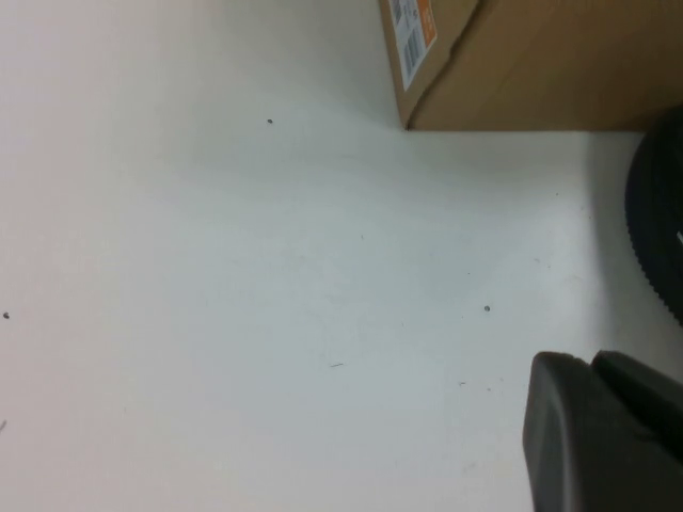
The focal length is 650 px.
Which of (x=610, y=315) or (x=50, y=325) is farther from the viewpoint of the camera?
(x=610, y=315)

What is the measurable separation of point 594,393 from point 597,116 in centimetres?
31.7

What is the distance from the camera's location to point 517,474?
0.326 meters

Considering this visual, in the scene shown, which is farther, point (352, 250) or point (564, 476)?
point (352, 250)

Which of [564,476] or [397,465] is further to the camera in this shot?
[397,465]

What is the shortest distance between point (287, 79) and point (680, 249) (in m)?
0.237

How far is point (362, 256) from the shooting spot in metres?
0.344

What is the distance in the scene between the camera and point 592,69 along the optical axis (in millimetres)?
318

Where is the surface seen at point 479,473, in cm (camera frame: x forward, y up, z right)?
(32.1, -10.0, 7.0)

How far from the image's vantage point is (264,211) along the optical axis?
34.0 centimetres

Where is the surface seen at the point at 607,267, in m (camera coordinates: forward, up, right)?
(0.378, 0.002, 0.157)

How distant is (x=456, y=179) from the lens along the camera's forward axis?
1.226 ft

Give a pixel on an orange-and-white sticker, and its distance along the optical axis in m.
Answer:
(411, 26), 0.328 m

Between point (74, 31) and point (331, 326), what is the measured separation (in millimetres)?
209

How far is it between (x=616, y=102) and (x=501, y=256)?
10.4 centimetres

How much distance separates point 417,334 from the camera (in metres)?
0.337

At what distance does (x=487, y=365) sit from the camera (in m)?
0.341

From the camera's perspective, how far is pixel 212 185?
33.8 centimetres
